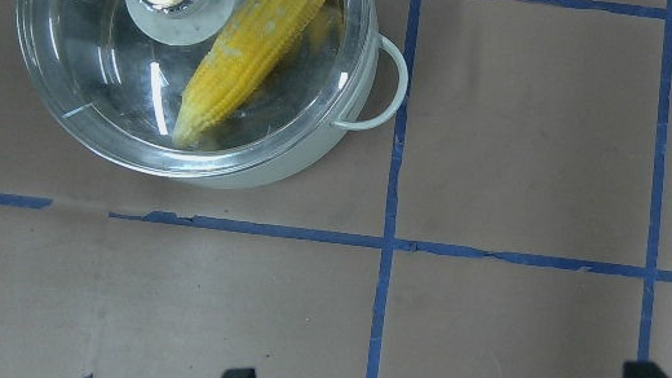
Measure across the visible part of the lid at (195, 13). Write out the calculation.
Actual size ≈ 24.0 cm
Edges: (18, 13), (372, 13)
Size in the image = 372 − 18 = 354 px
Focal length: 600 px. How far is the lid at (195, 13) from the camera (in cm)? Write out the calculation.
Distance from the camera = focal length × actual size / size in the image = 600 × 24.0 / 354 = 40.7 cm
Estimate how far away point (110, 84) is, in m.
0.46
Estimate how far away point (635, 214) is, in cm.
54.1
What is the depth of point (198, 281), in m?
0.53
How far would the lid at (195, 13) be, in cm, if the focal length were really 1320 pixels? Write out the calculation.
Distance from the camera = focal length × actual size / size in the image = 1320 × 24.0 / 354 = 89.5 cm
